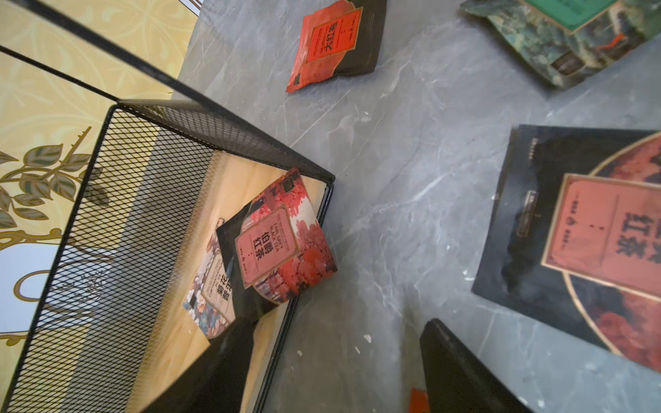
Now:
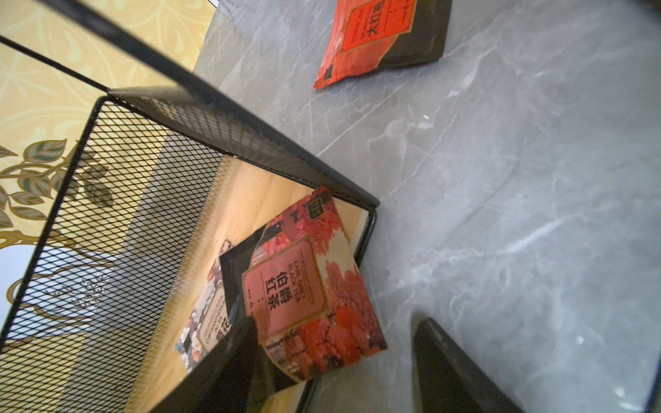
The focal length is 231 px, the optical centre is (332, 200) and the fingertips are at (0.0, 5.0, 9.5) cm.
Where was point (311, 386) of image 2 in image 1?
[290, 313]
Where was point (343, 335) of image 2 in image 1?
[308, 267]
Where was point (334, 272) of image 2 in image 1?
[302, 226]
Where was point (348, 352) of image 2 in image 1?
[312, 277]
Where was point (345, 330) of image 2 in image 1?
[310, 263]
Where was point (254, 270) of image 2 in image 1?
[244, 234]
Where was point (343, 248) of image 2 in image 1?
[308, 210]
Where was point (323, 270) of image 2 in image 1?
[294, 226]
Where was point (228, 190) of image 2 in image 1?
[219, 180]
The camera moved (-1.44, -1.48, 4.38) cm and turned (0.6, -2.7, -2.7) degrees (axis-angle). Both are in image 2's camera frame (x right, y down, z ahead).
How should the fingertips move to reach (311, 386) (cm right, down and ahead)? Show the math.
Same point in image 1: (290, 313)
Lens distortion: small
Corrected for the turn = (290, 313) rotated by (-0.6, 2.7, 2.7) degrees = (296, 313)
Parallax in y = 313 - 386 = -73 px
Pixels from centre = 313 - 200 = 113 px
Depth = (focal length · move down - pixels from centre · move ahead) / parallax = (231 · (-1.48) - 113 · 4.38) / (-73) = (-341.88 - 494.94) / (-73) = -836.82 / (-73) = 11.5 cm
Right of the camera ≈ -1.1 cm
Down from the camera ≈ 8.7 cm
Offset = (right, down, depth) - fingertips = (-1.1, 8.7, 11.5) - (0.0, 5.0, 9.5) = (-1.1, 3.7, 2.0) cm
Between the fingers? no
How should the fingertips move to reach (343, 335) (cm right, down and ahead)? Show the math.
Same point in image 1: (308, 267)
Lens distortion: small
Corrected for the turn = (308, 267) rotated by (-0.6, 2.7, 2.7) degrees = (316, 268)
Parallax in y = 268 - 335 = -67 px
Pixels from centre = 268 - 200 = 68 px
Depth = (focal length · move down - pixels from centre · move ahead) / parallax = (231 · (-1.48) - 68 · 4.38) / (-67) = (-341.88 - 297.84) / (-67) = -639.72 / (-67) = 9.5 cm
Right of the camera ≈ 0.4 cm
Down from the camera ≈ 5.2 cm
Offset = (right, down, depth) - fingertips = (0.4, 5.2, 9.5) - (0.0, 5.0, 9.5) = (0.4, 0.2, 0.0) cm
Between the fingers? yes
